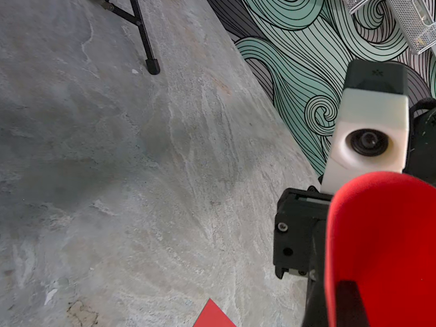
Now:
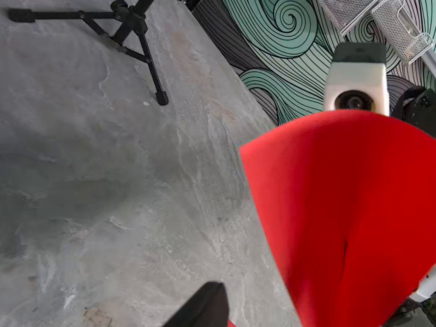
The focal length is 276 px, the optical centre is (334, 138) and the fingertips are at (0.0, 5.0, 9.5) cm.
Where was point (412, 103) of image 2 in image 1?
[424, 118]
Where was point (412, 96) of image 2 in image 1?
[424, 107]
